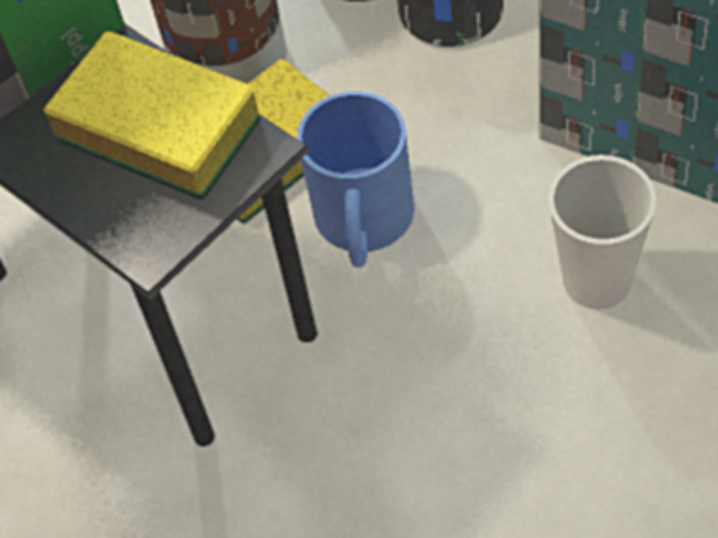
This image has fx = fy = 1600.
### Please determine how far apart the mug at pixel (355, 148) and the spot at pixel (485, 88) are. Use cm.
Estimated: 12 cm.

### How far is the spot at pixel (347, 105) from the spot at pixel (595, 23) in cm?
Close to 18 cm.

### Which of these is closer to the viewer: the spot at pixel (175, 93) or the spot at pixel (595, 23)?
The spot at pixel (175, 93) is closer.

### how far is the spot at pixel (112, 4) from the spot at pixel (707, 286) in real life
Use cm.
Looks like 43 cm.

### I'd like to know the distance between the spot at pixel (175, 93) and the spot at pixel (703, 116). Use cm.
approx 36 cm

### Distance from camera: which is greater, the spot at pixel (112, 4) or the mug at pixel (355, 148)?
The mug at pixel (355, 148) is further.

